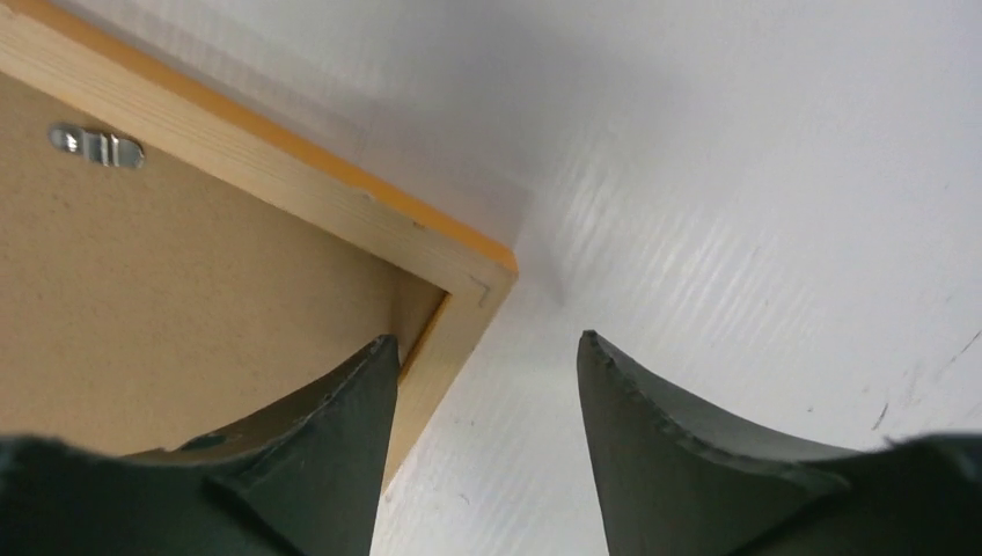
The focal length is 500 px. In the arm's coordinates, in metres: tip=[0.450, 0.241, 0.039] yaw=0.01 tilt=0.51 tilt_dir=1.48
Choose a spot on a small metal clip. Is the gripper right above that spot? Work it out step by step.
Small metal clip: pixel (114, 151)
Going straight down, the gripper lands at: (487, 339)
Error right in the picture ~ -0.099 m
Error up in the picture ~ 0.056 m
Picture right, in the arm's axes = (cos(yaw), sin(yaw)) = (cos(0.01), sin(0.01)) = (1.000, 0.010)
Picture up, in the arm's axes = (-sin(yaw), cos(yaw)) = (-0.010, 1.000)
Move = error right * picture right + error up * picture up = -0.099 * (1.000, 0.010) + 0.056 * (-0.010, 1.000) = (-0.100, 0.055) m
New position = tip + move = (0.450, 0.241) + (-0.100, 0.055) = (0.350, 0.296) m
Distance to move = sqrt((-0.100)**2 + 0.055**2) = 0.114 m
Lined up (within 0.02 m)? 0.114 >= 0.02, so no
